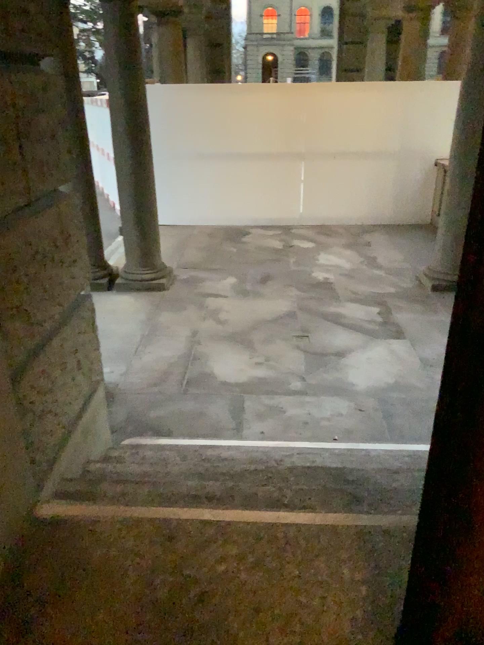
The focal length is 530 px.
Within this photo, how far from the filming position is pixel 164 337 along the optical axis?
16.3 feet

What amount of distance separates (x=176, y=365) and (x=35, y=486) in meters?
2.51

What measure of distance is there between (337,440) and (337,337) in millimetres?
1601

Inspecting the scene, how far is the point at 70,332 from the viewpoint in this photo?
246cm

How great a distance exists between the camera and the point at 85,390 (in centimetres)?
262

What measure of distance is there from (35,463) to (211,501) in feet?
2.28

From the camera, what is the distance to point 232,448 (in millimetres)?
3160

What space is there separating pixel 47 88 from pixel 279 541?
1.92 meters

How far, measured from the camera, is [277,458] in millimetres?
2906

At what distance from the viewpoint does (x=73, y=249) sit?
2451 mm

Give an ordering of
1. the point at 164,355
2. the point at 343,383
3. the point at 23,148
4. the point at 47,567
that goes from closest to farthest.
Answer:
the point at 47,567
the point at 23,148
the point at 343,383
the point at 164,355

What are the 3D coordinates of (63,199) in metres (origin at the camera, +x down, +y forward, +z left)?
(-0.51, 2.34, 0.78)

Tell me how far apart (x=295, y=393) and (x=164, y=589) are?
8.46ft

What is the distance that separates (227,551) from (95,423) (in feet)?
4.41

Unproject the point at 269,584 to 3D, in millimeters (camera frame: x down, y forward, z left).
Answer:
(830, 1649, -89)

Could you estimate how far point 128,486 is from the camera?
2.28 metres

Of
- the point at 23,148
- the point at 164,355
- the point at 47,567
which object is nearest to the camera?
the point at 47,567

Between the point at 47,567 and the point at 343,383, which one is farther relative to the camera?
the point at 343,383

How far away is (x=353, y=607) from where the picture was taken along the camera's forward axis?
5.17 feet

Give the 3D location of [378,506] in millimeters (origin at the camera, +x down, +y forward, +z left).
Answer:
(752, 2104, -540)

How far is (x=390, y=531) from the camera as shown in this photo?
1837 mm
